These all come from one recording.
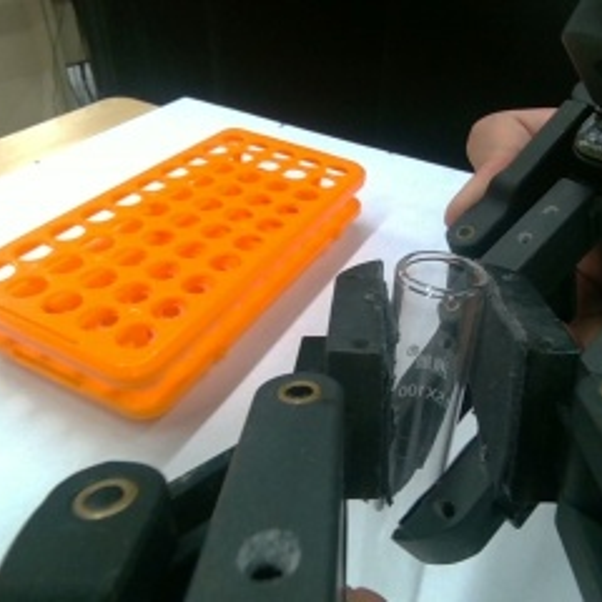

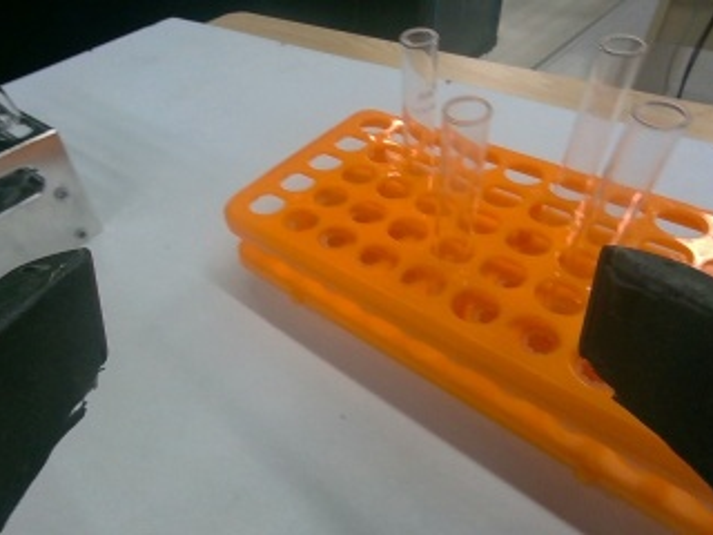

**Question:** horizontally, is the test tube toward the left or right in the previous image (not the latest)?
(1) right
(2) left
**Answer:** (1)

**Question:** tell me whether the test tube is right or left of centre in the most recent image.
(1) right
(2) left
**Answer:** (1)

